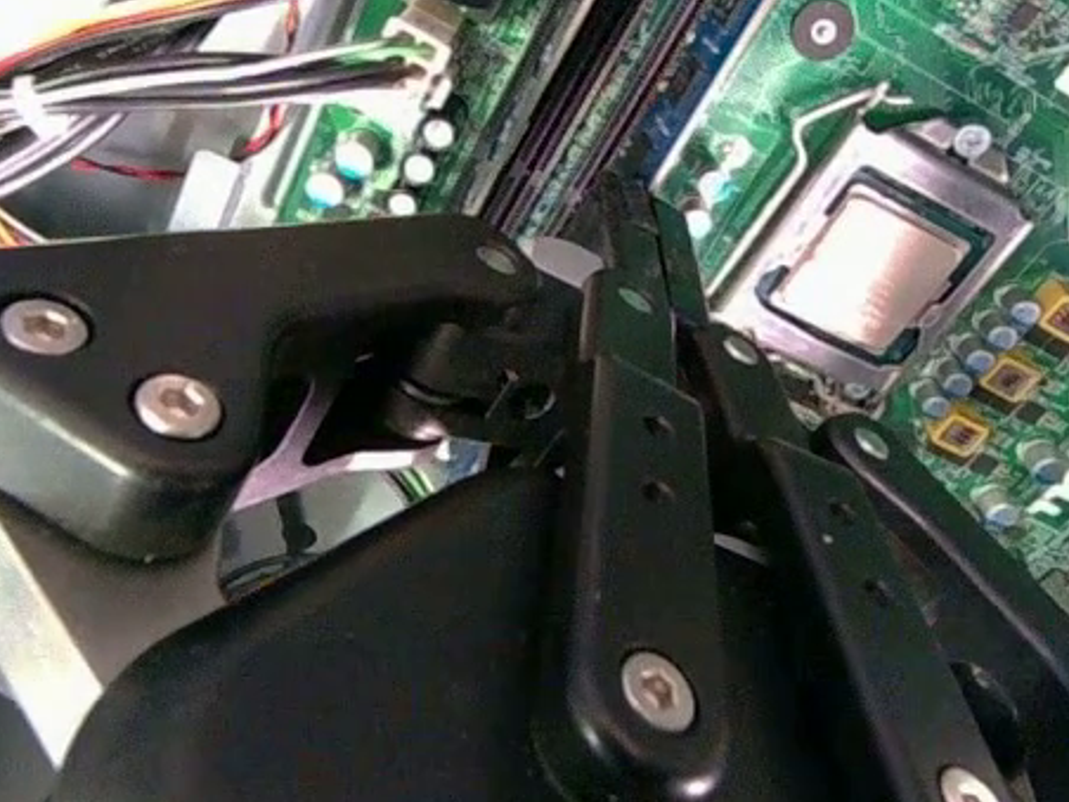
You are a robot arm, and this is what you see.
> Should someone behind the camera, looking the same way, grab the CPU socket with their left or right hand to avoid reaching across their body?
1. right
2. left
1
> Which half of the frame is the better place to drop a tool that must not touch the CPU socket, right or left?
1. right
2. left
2
